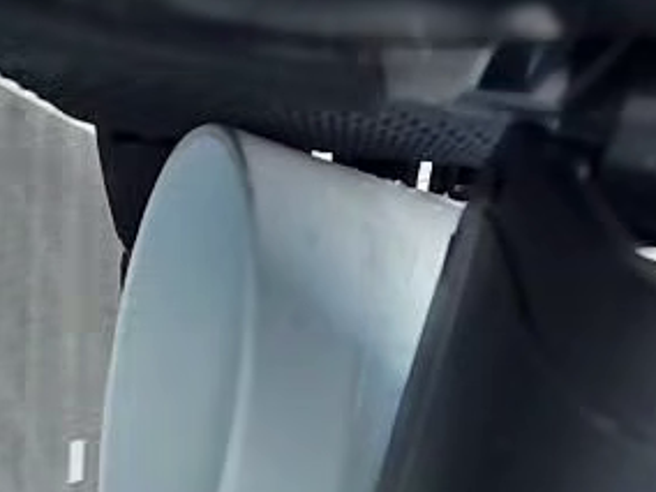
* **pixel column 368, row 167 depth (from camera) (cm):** 12.2
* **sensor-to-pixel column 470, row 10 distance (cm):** 4.9
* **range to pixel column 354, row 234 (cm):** 9.6
